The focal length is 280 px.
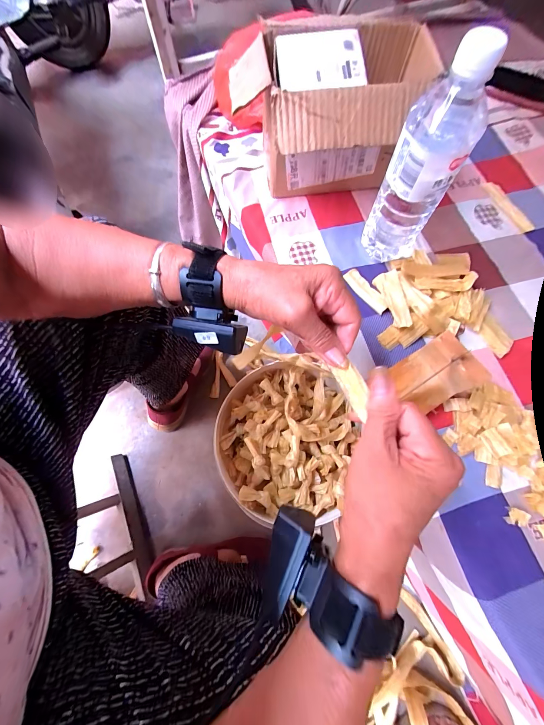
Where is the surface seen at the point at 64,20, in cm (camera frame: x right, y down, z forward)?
(-67.2, -110.7, 89.1)

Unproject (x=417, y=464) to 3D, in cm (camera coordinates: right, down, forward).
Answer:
(9.3, 6.5, 17.7)

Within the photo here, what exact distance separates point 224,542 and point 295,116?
2.299 feet

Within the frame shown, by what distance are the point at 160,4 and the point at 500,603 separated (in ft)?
3.036

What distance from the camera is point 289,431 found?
0.418m

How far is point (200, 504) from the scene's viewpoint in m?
0.608

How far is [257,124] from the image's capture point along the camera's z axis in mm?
470

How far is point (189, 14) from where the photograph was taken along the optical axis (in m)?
1.114

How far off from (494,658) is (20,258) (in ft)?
1.936

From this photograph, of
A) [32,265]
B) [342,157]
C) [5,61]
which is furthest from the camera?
[5,61]

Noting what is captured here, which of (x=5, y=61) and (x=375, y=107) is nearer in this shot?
(x=375, y=107)

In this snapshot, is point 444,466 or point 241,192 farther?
point 241,192

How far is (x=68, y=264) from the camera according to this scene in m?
0.222

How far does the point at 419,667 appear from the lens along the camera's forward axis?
530 mm

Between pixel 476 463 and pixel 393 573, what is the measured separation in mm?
201

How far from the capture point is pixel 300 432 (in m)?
0.418

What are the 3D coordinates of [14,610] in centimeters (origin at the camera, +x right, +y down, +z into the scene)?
(-16.3, 15.8, 17.5)

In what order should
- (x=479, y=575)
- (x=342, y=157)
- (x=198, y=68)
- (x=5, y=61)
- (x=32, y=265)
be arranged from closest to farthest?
1. (x=32, y=265)
2. (x=479, y=575)
3. (x=342, y=157)
4. (x=198, y=68)
5. (x=5, y=61)

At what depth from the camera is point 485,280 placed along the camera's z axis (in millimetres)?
380

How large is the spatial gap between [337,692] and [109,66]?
1.702m

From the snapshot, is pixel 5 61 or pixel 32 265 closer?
pixel 32 265

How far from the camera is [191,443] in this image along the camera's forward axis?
2.136 ft

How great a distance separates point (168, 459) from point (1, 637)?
50.1 centimetres
